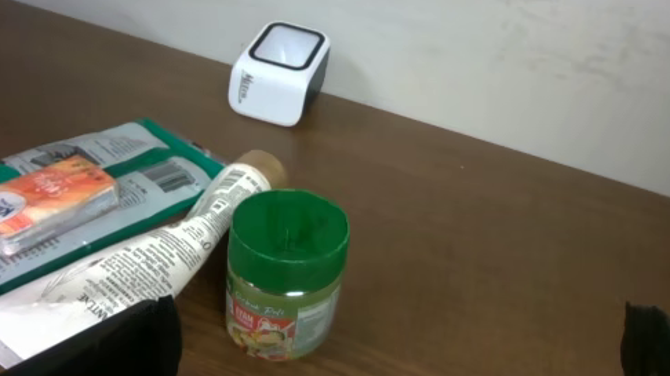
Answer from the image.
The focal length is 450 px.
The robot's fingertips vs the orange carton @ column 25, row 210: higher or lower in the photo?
lower
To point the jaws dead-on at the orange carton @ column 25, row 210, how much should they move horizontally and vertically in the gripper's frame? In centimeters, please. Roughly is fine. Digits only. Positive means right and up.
[-23, -7]
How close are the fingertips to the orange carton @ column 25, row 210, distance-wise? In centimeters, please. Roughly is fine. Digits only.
29
